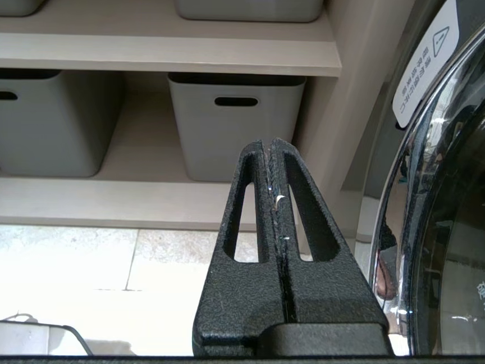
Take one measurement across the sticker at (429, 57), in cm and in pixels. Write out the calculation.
True size ≈ 9.0 cm
Endpoints: (394, 113), (457, 14)
Size in the image = sqrt((457 - 394)^2 + (113 - 14)^2) = 117 px
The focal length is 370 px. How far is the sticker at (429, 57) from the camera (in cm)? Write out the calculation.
Distance from the camera = focal length * true size / size in the image = 370 * 9.0 / 117 = 28.5 cm
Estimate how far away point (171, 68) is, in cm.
51.4
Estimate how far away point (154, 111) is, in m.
1.018
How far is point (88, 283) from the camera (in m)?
0.743
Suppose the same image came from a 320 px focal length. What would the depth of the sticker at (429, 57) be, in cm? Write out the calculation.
Distance from the camera = focal length * true size / size in the image = 320 * 9.0 / 117 = 24.6 cm
